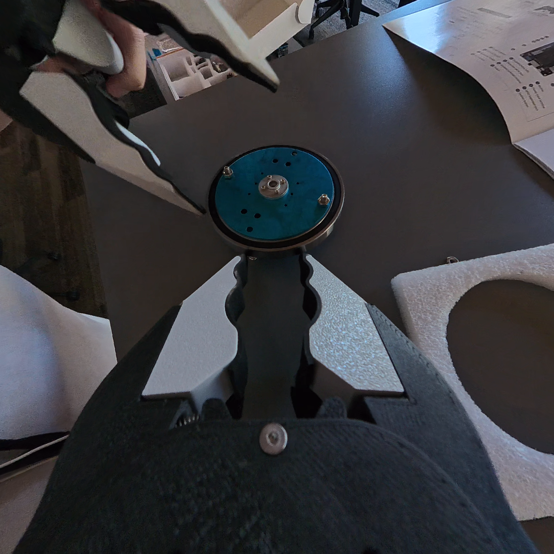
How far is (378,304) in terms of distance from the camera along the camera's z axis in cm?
15.0

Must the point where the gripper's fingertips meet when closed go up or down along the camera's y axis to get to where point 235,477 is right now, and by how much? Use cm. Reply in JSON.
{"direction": "down", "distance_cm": 5.2}

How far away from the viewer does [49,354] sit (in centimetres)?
17.2

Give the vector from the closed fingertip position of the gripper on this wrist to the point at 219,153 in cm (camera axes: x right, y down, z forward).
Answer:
(-5.1, -10.1, 6.1)

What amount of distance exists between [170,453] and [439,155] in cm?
24.7

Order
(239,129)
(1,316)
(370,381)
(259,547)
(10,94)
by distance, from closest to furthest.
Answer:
(259,547), (370,381), (10,94), (1,316), (239,129)

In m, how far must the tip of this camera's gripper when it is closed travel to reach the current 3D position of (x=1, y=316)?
0.197

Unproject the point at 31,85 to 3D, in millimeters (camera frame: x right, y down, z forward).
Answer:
(-124, -97, 118)

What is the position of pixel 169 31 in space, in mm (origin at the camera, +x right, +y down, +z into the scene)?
(-62, -141, 134)

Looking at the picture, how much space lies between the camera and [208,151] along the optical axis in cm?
21.6

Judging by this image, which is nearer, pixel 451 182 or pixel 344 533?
pixel 344 533

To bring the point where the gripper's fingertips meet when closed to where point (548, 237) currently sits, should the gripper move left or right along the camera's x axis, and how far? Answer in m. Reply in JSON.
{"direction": "right", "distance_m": 0.182}

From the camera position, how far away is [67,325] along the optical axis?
202mm

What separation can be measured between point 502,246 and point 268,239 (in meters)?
0.156

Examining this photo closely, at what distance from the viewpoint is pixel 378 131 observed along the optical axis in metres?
0.204

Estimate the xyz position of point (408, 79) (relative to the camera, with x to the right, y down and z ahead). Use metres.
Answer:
(0.126, -0.190, 0.224)

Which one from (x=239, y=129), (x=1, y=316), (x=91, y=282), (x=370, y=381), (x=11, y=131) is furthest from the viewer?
(x=11, y=131)

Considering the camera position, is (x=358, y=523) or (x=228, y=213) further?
(x=228, y=213)

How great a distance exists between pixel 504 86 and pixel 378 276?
19.6 centimetres

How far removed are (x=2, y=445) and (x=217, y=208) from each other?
176 millimetres

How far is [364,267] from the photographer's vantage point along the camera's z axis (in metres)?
0.160

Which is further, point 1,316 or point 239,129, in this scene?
point 239,129

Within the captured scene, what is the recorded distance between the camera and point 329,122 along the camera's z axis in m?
0.214

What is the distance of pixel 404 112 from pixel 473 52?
0.276 ft

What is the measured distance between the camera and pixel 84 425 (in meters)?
0.056

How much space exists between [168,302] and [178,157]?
140 mm

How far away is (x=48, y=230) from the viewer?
1599 millimetres
